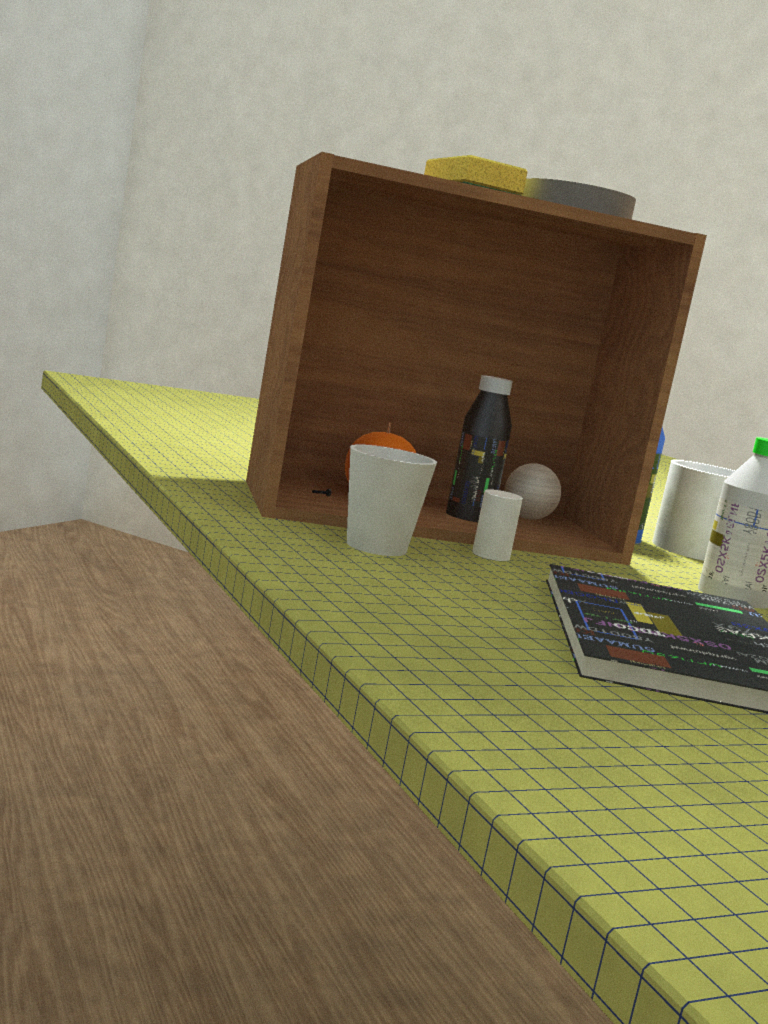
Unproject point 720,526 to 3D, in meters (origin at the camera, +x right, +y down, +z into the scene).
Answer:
(0.293, 0.013, 0.948)

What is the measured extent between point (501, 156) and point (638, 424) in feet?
8.98

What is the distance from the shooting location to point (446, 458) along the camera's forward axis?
3.675 ft

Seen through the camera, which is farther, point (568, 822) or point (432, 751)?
point (432, 751)

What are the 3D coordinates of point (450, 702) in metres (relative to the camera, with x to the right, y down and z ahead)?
(0.035, 0.101, 0.578)

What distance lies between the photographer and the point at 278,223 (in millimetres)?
3900

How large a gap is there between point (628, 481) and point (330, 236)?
0.37 m

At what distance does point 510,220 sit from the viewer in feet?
3.46

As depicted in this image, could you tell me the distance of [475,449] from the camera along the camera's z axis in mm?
1024

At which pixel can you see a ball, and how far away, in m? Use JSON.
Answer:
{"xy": [535, 490], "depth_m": 1.072}

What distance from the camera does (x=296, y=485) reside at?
1.05m

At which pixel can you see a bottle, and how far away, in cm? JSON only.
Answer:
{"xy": [481, 449], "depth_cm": 102.2}

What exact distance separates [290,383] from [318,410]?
16.6 cm

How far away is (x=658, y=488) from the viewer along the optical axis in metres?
1.62

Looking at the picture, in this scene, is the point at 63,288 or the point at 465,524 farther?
the point at 63,288

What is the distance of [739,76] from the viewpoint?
3.21 metres

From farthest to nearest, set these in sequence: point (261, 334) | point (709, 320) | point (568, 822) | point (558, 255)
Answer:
point (261, 334), point (709, 320), point (558, 255), point (568, 822)

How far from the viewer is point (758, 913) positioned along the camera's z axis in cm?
41.5

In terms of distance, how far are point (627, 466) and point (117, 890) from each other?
1.33 m
